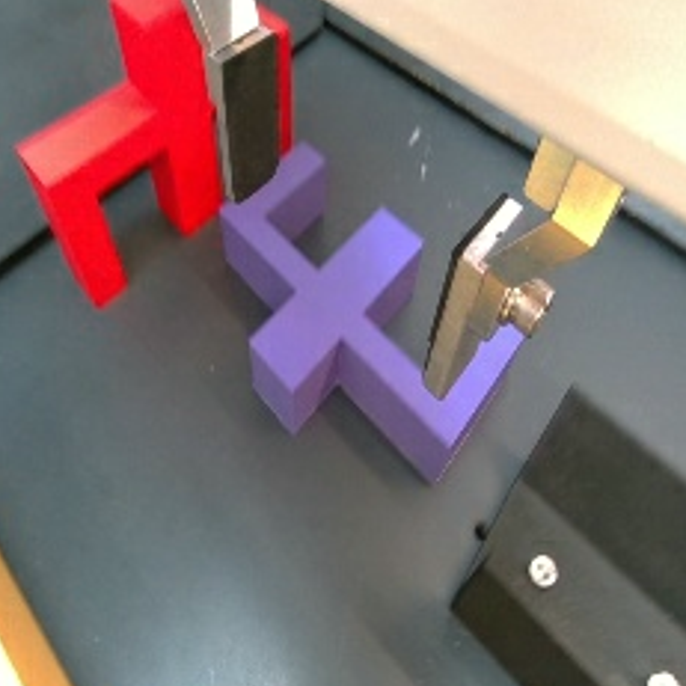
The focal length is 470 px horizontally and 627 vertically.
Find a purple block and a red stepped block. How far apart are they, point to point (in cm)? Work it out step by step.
Purple block: pixel (325, 334), depth ≈ 22.4 cm
Red stepped block: pixel (161, 120), depth ≈ 23.9 cm
Difference across the image ≈ 11.8 cm
Depth difference = 23.9 - 22.4 = 1.5 cm
Total distance = √(difference across the image² + depth difference²) = √(11.8² + 1.5²) = 11.9 cm
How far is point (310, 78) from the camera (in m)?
0.369
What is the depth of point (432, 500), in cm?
22.0
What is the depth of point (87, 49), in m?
0.292
